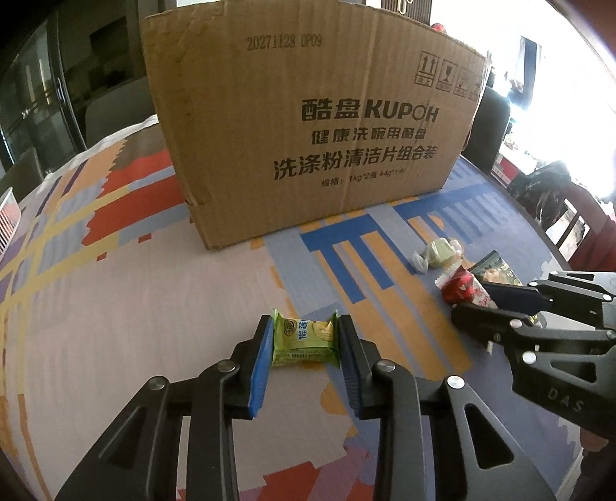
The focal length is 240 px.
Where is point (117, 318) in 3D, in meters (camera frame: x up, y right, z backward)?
(-0.040, -0.132, -0.124)

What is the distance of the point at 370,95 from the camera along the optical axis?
0.102 m

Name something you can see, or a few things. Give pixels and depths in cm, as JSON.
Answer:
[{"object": "patterned tablecloth", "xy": [135, 308], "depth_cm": 13.0}, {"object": "green packet", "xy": [304, 337], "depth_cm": 11.3}]

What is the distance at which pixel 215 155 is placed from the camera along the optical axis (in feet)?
0.330

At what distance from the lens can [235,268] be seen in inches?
6.00

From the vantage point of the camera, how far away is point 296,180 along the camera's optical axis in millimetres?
136

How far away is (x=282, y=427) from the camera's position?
0.098m

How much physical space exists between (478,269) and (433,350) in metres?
0.084

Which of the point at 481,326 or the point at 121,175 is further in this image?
the point at 121,175

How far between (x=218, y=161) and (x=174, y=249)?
0.292ft

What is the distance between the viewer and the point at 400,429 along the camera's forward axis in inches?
1.88

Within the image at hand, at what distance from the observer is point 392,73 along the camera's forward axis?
9.2cm

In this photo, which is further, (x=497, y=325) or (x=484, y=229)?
(x=484, y=229)

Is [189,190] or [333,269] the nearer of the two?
[189,190]

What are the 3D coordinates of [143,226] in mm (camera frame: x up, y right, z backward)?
(32, -145, -175)

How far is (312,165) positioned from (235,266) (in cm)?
8.1

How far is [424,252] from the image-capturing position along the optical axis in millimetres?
159

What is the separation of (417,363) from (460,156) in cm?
31.5
